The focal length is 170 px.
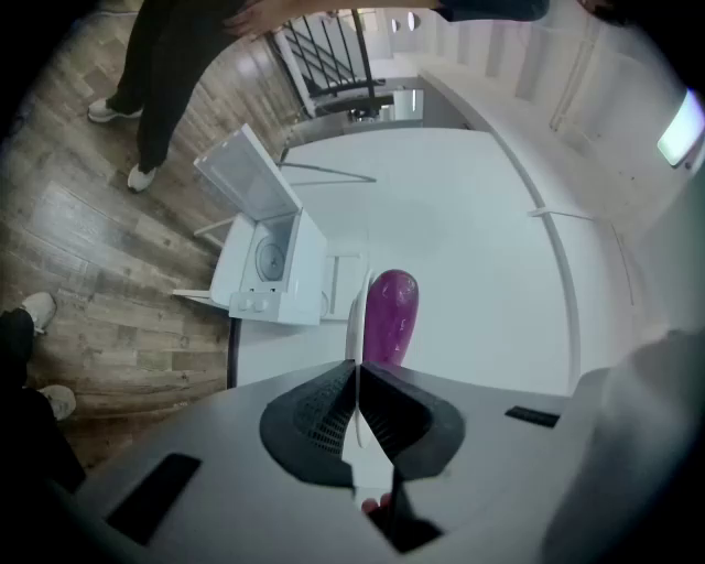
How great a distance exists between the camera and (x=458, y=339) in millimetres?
635

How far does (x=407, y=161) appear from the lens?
97.9cm

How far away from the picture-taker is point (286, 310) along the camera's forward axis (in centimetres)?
48.1

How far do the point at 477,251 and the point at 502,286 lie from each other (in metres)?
0.216

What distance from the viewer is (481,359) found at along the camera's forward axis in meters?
0.587

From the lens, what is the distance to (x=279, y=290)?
1.618ft

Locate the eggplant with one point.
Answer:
[388, 318]

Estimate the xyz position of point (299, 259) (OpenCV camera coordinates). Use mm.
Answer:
(-190, -74, 555)

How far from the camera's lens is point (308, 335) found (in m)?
0.765

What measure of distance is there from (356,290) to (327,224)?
1.462 ft

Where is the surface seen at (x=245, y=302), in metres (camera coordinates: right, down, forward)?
(-0.342, 0.068, 0.464)

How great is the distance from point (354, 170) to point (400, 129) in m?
0.680

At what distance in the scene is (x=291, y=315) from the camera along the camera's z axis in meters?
0.503

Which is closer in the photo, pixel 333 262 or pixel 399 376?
pixel 399 376

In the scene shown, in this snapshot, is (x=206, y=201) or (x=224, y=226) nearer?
(x=224, y=226)

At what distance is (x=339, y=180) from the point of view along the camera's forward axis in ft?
3.378

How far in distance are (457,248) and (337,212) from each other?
69.5cm

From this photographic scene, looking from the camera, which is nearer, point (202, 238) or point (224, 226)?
point (224, 226)
